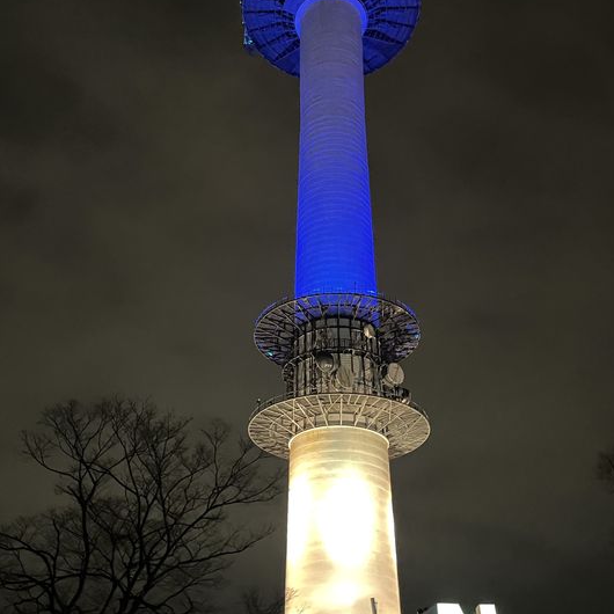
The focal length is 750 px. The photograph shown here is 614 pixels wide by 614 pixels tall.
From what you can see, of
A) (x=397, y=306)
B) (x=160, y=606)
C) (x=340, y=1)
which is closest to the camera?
(x=160, y=606)

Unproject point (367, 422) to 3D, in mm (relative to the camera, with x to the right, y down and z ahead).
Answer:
(4343, 8237, 53807)

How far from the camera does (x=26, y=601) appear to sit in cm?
2857

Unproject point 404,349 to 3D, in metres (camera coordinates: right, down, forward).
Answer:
(7.80, 3.38, 60.04)

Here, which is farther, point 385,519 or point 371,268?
point 371,268

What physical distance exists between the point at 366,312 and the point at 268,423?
11284mm

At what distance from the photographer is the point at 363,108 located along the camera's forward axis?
70173mm

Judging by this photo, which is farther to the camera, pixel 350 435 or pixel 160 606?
pixel 350 435

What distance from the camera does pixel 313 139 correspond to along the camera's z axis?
2614 inches

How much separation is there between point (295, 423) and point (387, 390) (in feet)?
23.3

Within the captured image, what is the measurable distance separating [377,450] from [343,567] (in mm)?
8673

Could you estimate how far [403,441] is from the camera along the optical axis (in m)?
57.6

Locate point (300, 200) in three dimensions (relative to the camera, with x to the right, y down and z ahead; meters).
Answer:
(-0.55, -9.15, 64.86)

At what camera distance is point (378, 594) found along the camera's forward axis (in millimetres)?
47995

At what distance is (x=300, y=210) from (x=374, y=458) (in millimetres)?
22774

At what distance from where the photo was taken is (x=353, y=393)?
52363mm

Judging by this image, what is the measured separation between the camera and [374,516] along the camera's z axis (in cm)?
5046

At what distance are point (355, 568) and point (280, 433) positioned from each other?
42.0ft

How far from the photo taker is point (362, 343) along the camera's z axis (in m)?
56.9

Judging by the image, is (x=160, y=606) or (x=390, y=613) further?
(x=390, y=613)

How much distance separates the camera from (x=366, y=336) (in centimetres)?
5682

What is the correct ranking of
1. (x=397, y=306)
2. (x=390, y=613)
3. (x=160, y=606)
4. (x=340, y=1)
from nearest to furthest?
1. (x=160, y=606)
2. (x=390, y=613)
3. (x=397, y=306)
4. (x=340, y=1)

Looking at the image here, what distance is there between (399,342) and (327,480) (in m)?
13.9
